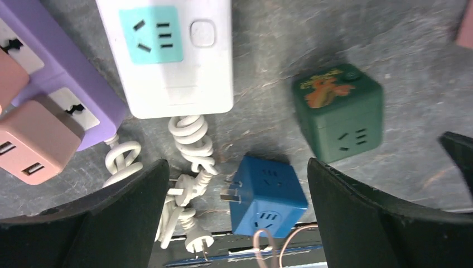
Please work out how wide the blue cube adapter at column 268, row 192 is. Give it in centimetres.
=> 7.9 cm
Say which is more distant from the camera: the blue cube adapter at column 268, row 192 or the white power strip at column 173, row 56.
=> the blue cube adapter
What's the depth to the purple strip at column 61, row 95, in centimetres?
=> 16.5 cm
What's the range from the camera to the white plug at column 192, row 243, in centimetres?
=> 28.1 cm
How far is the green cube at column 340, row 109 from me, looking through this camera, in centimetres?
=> 16.9 cm
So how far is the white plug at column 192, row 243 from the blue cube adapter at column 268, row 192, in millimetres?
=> 124 mm
